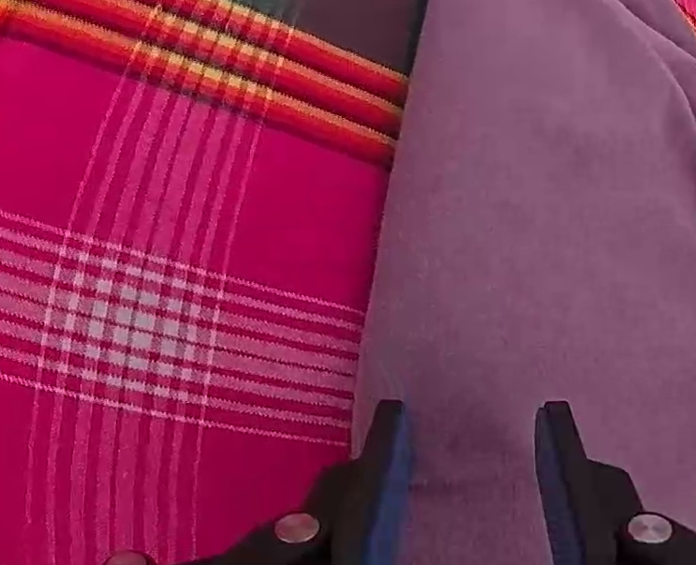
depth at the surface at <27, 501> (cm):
10.0
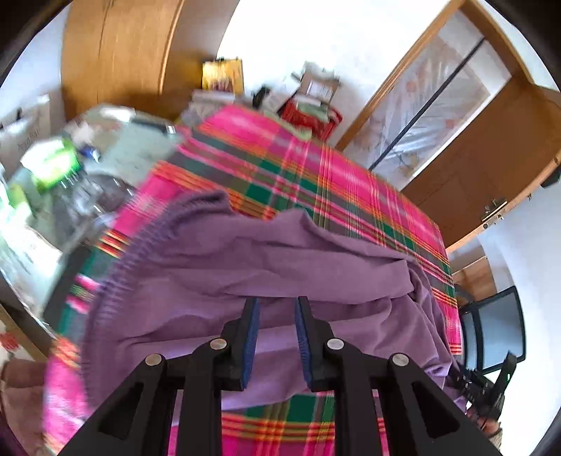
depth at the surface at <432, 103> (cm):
101.4
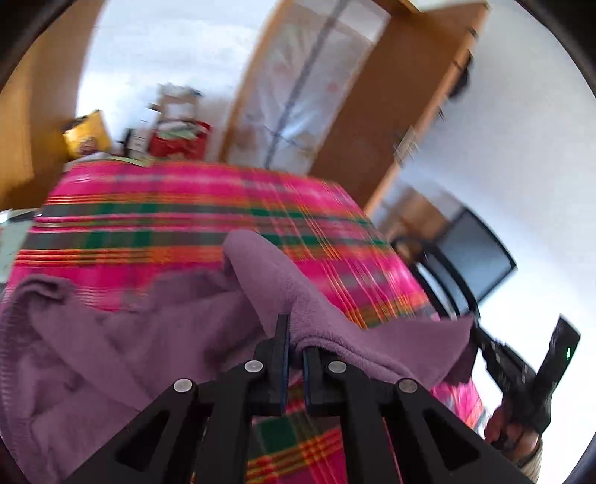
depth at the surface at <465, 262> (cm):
92.4
